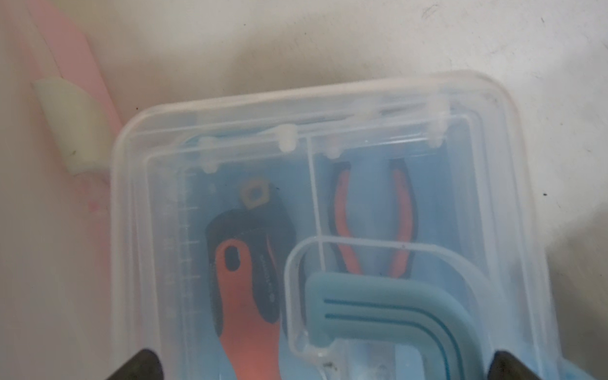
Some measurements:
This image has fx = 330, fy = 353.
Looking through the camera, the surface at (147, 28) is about 25.4 centimetres away.
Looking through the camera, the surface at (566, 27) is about 22.4 centimetres away.
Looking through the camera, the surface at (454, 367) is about 9.7 centimetres away.
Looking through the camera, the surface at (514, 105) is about 22.1 centimetres away.
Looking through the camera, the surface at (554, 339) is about 20.4 centimetres away.
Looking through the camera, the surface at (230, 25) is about 24.8 centimetres away.
